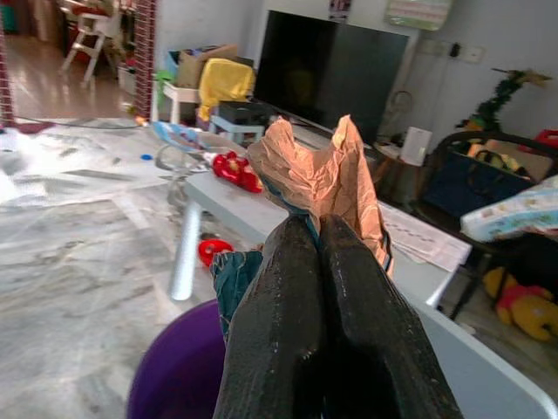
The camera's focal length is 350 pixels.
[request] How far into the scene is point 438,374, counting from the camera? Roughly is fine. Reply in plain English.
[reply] The camera sees point 438,374 at a depth of 6 centimeters.
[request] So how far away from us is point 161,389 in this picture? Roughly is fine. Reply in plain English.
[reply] Measured from the camera, point 161,389 is 38 centimeters away.
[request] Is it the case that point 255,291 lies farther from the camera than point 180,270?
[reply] no
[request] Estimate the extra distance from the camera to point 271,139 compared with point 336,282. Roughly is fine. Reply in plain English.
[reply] Behind point 336,282, at a greater camera distance, sits point 271,139, by 5 centimeters.
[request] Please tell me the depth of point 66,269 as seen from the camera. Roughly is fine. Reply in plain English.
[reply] The distance between the lens and point 66,269 is 122 centimeters.
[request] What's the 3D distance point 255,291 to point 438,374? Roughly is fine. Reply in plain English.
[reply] The estimated distance from point 438,374 to point 255,291 is 3 centimeters.
